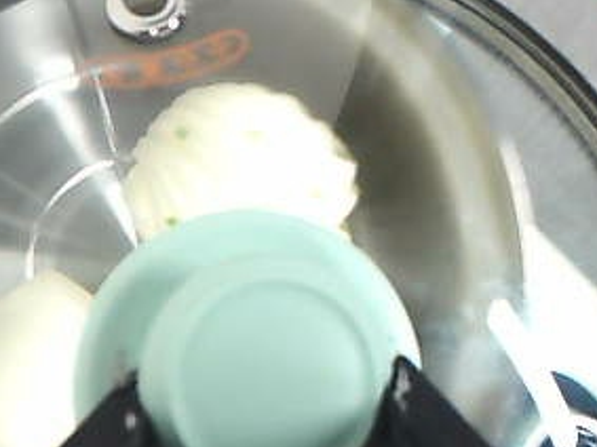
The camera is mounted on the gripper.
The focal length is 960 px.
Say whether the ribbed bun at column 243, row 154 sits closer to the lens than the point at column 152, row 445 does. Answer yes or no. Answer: No.
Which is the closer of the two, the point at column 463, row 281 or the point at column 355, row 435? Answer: point at column 355, row 435
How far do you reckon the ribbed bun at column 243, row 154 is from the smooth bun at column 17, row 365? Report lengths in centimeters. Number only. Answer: 6.3
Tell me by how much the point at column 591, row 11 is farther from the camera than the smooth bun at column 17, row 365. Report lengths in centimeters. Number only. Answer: 17.4
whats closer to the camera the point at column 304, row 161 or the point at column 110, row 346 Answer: point at column 110, row 346
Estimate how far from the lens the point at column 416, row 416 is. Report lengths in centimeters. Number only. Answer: 10.4
